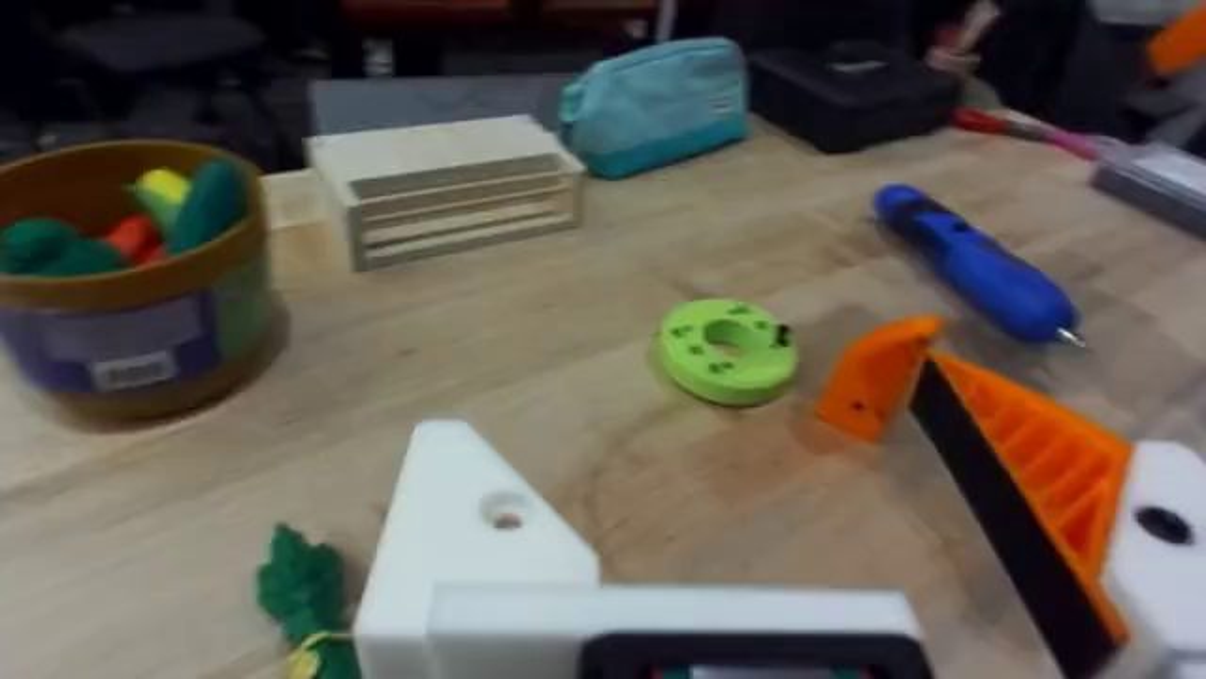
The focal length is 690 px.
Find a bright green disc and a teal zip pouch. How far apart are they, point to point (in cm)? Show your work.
Bright green disc: pixel (726, 347), depth ≈ 45.9 cm
Teal zip pouch: pixel (654, 102), depth ≈ 63.7 cm
Gap in the image plane ≈ 22.9 cm
Depth gap = 63.7 − 45.9 = 17.8 cm
Straight-line distance = √(gap in the image plane² + depth gap²) = √(22.9² + 17.8²) = 29.0 cm
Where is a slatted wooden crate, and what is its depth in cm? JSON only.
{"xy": [438, 189], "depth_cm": 50.9}
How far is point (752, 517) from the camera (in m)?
0.359
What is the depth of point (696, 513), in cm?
35.6
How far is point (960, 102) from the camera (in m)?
0.843
